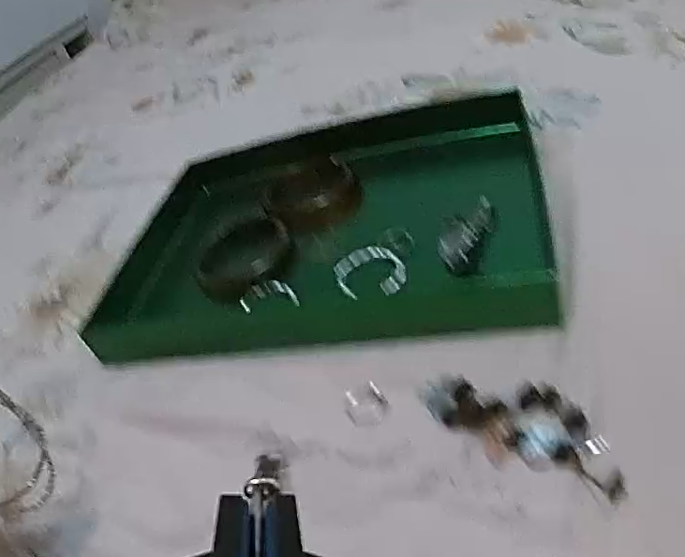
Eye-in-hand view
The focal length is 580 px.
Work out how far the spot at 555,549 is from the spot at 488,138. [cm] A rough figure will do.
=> 31
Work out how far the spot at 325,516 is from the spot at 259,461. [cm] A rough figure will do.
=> 5
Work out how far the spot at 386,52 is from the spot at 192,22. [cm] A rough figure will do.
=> 88
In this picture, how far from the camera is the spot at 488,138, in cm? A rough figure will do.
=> 42
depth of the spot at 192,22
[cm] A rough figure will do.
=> 133
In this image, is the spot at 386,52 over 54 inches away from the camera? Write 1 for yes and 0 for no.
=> 0
